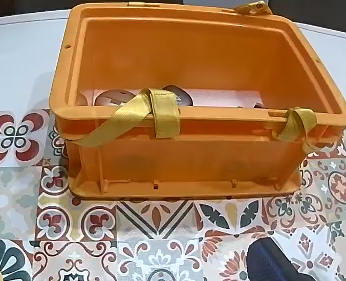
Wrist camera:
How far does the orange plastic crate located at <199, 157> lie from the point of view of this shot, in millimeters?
321 millimeters from the camera.
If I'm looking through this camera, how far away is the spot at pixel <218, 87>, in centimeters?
Roughly 47.1 centimeters.
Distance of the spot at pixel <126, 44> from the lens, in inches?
It's roughly 15.4 inches from the lens.
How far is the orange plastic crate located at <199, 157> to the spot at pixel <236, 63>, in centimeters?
I'd say 18.4 centimeters.
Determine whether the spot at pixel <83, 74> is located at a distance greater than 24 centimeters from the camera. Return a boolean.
True
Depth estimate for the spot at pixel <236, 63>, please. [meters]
Approximately 0.437 meters.
